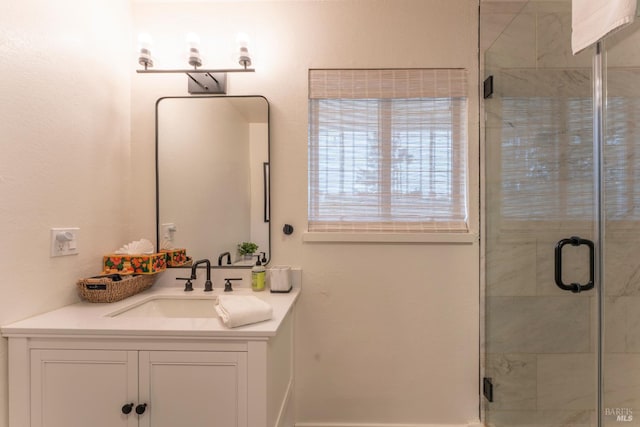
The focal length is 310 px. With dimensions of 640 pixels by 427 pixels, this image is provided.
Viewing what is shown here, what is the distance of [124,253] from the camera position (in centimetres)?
156

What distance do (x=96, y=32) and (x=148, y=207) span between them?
0.88 m

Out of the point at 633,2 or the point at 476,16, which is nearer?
the point at 633,2

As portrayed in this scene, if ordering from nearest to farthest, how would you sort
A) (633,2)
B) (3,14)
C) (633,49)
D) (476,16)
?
(633,2), (3,14), (633,49), (476,16)

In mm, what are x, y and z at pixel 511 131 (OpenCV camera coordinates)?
(970, -415, 1592)

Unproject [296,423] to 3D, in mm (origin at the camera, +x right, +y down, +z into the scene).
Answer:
(-129, 1149, 1719)

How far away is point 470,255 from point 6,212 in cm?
201

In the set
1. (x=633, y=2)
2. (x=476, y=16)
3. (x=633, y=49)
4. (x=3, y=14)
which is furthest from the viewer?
(x=476, y=16)

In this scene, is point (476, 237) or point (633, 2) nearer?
point (633, 2)

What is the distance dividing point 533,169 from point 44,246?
2.15 metres

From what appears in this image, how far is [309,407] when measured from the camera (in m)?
1.72

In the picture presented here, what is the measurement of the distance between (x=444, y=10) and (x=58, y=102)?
191cm

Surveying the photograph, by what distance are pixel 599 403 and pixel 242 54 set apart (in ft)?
7.42

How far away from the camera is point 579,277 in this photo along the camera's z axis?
4.39 ft

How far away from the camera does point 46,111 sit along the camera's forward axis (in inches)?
48.9

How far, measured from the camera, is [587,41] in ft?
3.63

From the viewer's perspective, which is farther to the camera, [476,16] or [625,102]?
[476,16]

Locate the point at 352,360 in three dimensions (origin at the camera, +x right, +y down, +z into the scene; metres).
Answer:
(0.18, 0.81, 1.72)

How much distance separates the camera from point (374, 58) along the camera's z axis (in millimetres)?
1720

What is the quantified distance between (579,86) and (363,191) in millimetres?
1031

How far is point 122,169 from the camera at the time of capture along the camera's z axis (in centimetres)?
171

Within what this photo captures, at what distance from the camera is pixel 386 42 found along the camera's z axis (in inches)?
67.6

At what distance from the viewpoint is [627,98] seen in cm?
132
